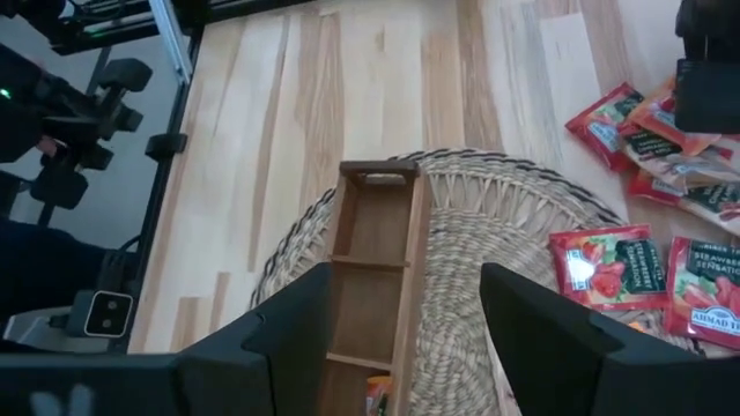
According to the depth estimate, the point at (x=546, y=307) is eight centimetres from the camera.
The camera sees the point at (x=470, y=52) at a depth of forty-two centimetres.
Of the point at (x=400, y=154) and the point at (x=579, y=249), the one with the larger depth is the point at (x=400, y=154).
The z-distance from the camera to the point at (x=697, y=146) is thirty-one centimetres.
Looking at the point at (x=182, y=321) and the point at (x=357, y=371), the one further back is the point at (x=182, y=321).
